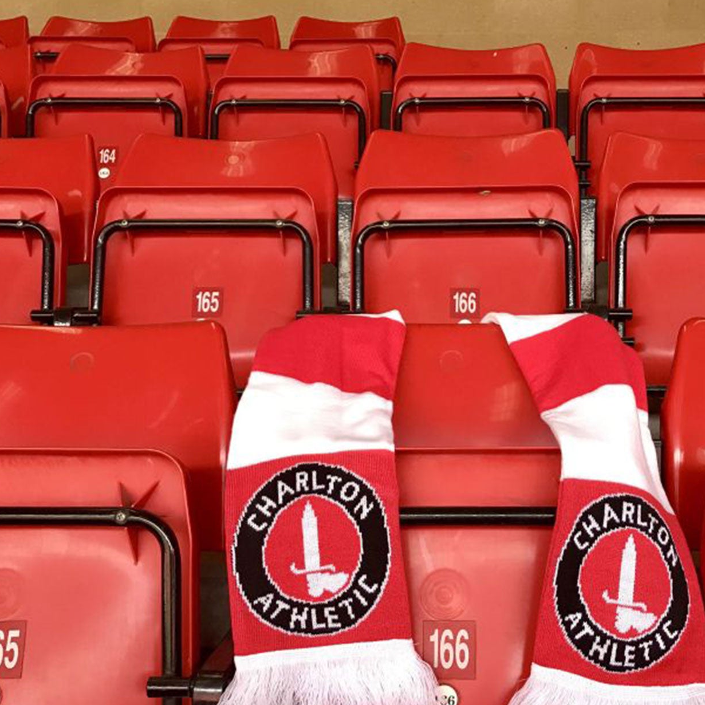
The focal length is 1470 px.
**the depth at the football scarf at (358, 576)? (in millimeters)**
Roughly 1541 mm

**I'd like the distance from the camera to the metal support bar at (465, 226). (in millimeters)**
Roughly 2443 mm

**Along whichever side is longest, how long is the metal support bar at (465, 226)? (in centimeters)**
Roughly 36.1 cm

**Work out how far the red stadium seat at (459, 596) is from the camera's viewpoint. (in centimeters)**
Roughly 159.0 cm

